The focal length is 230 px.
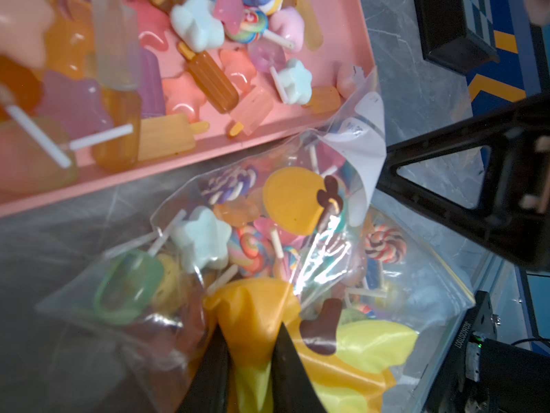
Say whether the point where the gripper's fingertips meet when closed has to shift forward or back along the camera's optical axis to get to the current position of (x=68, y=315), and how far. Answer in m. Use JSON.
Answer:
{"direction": "back", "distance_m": 0.023}

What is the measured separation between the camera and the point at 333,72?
0.563 ft

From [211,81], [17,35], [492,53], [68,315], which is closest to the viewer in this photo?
[17,35]

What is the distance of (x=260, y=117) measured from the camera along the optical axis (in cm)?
12.4

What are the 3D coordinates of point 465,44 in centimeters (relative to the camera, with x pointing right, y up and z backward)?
(21.5, 17.4, -28.6)

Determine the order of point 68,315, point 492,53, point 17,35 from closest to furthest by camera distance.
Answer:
1. point 17,35
2. point 68,315
3. point 492,53

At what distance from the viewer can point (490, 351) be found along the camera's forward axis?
278 millimetres

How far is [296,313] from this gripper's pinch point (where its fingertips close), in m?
0.02

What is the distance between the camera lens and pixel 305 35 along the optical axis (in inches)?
6.03

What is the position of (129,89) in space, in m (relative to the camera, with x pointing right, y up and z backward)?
(-0.054, 0.040, -0.079)

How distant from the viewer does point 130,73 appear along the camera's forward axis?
0.08 meters

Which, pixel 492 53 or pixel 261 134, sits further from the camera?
pixel 492 53

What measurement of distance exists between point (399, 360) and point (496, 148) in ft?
0.35

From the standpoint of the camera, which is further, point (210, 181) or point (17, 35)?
point (210, 181)

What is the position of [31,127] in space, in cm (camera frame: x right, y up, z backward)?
(-6.8, 2.1, -5.7)

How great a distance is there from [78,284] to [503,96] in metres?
0.61

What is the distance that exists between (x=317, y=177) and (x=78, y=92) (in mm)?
90

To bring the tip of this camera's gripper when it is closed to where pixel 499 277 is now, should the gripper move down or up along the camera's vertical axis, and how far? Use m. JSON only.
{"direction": "down", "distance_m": 0.059}

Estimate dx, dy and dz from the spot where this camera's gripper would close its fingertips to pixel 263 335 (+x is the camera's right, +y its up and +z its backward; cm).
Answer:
(0.6, 1.1, 2.2)

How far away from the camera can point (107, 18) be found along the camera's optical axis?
0.07 m

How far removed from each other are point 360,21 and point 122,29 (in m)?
0.17

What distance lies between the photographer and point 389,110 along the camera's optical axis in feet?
0.75

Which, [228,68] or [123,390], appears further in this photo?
[228,68]

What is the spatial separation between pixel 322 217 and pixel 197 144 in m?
0.06

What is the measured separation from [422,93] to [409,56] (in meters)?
0.04

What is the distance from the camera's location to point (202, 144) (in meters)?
0.10

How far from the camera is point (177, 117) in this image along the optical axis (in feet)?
0.31
